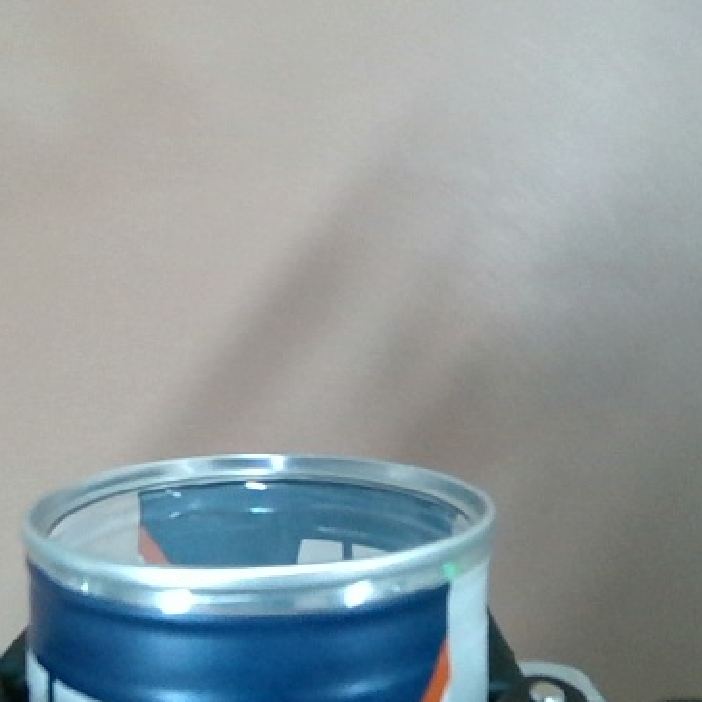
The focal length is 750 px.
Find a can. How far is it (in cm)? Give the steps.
Position in the image: (260, 626)
Edge pixels: (29, 630), (485, 630)
Apparent span = 485 - 29 = 456 px
Actual span ≈ 7.7 cm
Depth = focal length × actual span / apparent span = 750 × 7.7 / 456 = 12.7 cm
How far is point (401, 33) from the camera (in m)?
0.399
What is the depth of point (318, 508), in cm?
19.5
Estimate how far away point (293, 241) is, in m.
0.376
